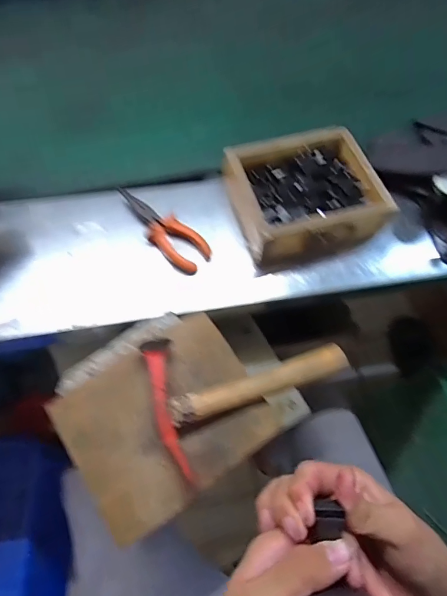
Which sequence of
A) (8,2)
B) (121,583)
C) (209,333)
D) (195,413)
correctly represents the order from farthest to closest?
(8,2), (121,583), (209,333), (195,413)

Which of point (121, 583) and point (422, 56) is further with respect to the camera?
point (422, 56)

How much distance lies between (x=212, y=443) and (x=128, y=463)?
0.08 m

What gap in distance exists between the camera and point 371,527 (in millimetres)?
254

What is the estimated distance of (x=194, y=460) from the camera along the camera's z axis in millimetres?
388

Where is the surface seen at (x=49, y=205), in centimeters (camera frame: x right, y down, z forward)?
(-23.4, -12.4, 51.2)

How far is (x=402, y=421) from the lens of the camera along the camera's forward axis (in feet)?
4.20

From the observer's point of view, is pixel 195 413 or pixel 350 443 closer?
pixel 195 413

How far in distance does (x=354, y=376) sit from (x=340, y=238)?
0.88m

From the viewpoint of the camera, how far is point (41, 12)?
0.79m

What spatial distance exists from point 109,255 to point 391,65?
67.7cm

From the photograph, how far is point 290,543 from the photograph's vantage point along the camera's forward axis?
0.25 m

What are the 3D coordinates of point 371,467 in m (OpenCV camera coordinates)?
(0.238, 0.272, 0.666)

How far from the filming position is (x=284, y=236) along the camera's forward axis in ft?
1.52

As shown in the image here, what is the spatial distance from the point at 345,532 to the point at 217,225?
0.39 m

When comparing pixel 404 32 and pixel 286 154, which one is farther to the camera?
pixel 404 32

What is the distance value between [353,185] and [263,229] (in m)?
0.15

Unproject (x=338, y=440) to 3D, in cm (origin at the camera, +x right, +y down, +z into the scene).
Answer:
(19.5, 24.1, 69.6)

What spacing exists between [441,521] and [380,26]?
3.117ft

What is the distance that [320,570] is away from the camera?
230 mm

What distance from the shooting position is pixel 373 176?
20.11 inches

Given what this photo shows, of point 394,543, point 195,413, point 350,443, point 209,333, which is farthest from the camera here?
point 350,443

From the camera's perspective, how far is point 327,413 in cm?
71.0
